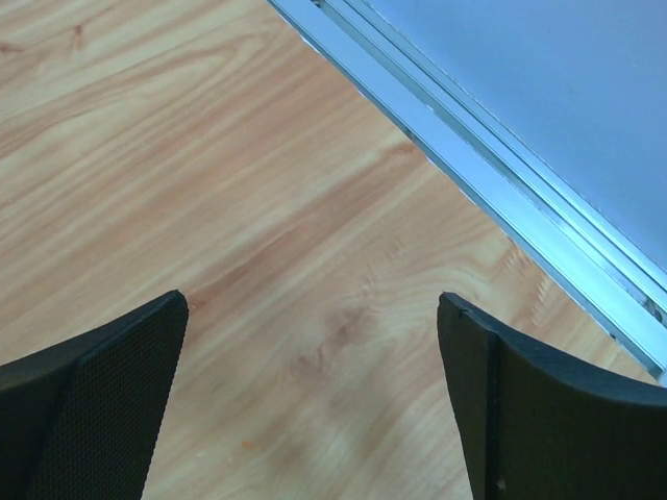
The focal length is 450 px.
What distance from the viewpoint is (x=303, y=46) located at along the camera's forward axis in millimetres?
268

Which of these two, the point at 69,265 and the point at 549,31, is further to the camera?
the point at 549,31

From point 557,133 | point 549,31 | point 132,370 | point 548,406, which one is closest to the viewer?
point 548,406

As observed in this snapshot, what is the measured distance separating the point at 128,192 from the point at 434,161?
0.574 ft

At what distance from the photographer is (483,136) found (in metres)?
0.295

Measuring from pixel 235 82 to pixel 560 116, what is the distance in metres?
0.203

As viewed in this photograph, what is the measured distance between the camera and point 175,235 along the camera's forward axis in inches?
8.57

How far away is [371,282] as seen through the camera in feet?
0.726

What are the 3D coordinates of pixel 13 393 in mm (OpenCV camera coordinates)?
(-50, 23, 70)

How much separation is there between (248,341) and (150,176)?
9.9 cm

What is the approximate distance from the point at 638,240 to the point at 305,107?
0.741ft

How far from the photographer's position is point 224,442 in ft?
0.618

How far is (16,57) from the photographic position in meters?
0.243

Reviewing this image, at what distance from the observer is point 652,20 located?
21.7 centimetres

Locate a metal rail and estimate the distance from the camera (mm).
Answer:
(518, 208), 276 mm

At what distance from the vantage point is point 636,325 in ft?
0.837

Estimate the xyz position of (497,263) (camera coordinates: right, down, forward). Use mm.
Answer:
(85, 7, 233)

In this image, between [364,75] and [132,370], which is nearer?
[132,370]
